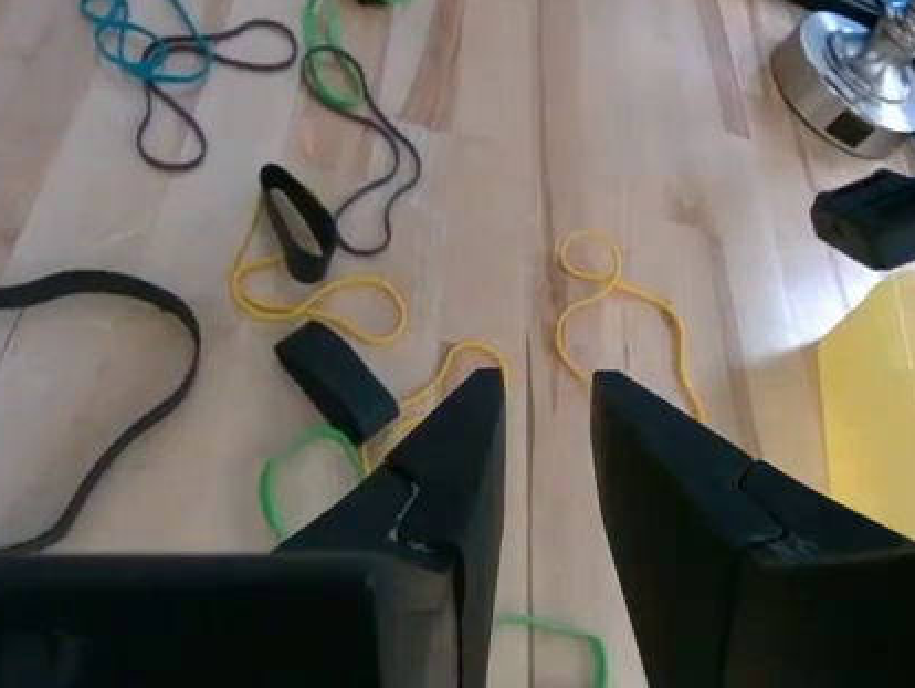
- In which direction, left or right, would the black strip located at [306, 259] travel across the frame if it were brought toward the middle?
- right
- If the black strip were pushed sideways toward the image's nearest edge, would it go left or right?
- left
